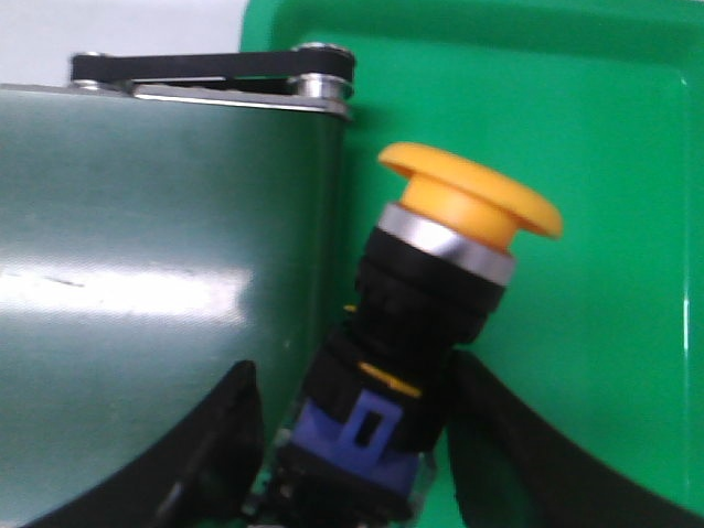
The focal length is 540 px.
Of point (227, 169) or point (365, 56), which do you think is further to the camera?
point (365, 56)

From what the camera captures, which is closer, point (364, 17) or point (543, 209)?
point (543, 209)

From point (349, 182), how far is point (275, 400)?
125 mm

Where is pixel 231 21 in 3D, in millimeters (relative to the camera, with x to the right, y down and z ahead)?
(-64, -128, 284)

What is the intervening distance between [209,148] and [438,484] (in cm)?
16.8

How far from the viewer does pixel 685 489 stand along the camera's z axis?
28.3cm

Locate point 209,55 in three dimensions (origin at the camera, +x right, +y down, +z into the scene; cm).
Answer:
(-5.8, -8.5, 22.1)

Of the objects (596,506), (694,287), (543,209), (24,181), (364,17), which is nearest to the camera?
(596,506)

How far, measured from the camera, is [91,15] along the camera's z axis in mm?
275

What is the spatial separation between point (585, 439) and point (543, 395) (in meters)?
0.031

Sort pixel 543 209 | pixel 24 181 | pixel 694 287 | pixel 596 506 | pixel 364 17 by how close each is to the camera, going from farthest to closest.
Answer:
pixel 694 287, pixel 364 17, pixel 24 181, pixel 543 209, pixel 596 506

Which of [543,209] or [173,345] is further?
[173,345]

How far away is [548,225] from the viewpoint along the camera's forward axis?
0.099 meters

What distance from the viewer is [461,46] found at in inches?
11.47

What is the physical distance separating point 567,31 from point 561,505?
0.279 meters

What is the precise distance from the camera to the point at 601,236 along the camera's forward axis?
0.294m

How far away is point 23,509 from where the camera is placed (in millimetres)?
185

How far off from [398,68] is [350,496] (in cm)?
24.5

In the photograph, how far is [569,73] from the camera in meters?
0.300

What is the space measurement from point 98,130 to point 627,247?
10.32 inches

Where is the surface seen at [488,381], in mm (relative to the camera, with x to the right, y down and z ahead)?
(24, 21, 98)

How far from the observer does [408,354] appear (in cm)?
9.7

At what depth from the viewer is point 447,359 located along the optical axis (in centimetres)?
11.1
